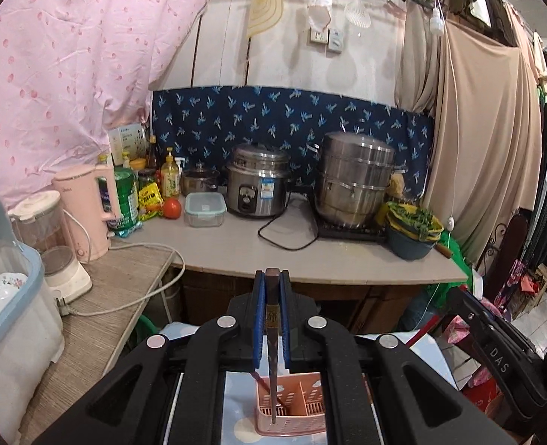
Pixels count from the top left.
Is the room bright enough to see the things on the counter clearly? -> Yes, it's bright and clear
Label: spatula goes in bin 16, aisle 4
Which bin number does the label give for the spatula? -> Bin 16
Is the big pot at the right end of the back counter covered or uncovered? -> Covered with a lid
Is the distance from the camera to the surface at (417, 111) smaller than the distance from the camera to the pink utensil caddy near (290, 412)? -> no
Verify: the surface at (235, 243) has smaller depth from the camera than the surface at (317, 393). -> no
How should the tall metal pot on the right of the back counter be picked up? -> Hold it level by its side handles, after checking that it isn't hot.
